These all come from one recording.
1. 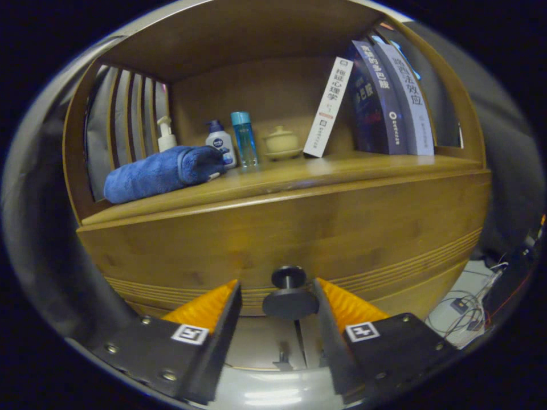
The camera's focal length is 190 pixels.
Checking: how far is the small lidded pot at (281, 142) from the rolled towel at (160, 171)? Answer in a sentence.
I get 0.235 m.
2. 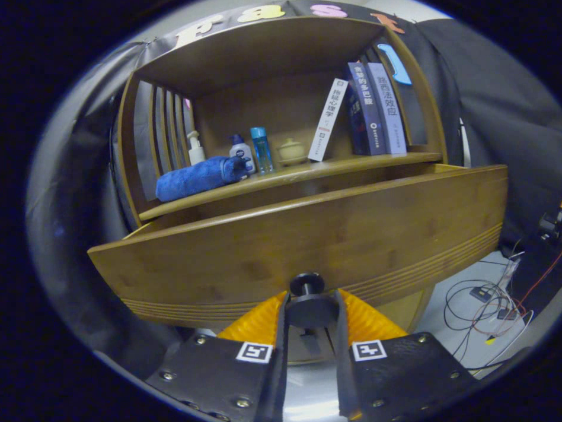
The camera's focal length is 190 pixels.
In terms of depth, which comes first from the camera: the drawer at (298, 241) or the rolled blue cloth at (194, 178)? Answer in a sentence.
I'd say the drawer.
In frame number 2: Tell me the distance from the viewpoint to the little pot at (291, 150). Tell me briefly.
Around 0.464 m.
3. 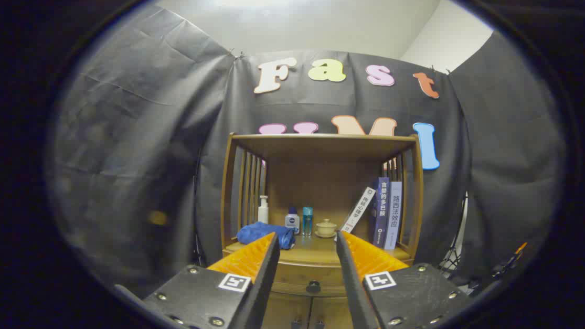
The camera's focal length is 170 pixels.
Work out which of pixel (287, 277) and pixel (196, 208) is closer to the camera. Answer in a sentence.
Pixel (287, 277) is the nearer one.
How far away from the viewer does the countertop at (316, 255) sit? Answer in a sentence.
I'd say 0.426 m.
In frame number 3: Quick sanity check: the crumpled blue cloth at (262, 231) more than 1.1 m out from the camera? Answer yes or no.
No.
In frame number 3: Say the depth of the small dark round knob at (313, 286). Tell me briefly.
Depth: 0.317 m.
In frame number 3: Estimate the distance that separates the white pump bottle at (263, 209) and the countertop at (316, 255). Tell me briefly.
approx 0.315 m
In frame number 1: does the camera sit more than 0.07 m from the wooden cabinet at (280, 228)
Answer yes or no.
Yes.
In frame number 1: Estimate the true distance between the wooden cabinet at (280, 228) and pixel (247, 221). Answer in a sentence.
The distance is about 0.024 m.
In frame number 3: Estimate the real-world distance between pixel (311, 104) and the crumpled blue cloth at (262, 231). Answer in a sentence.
It's about 0.769 m.
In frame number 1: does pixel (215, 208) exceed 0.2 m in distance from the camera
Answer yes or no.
No.
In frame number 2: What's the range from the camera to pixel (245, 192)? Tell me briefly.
Close to 0.259 m.
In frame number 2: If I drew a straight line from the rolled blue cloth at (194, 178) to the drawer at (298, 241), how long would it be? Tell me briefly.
approx 0.258 m
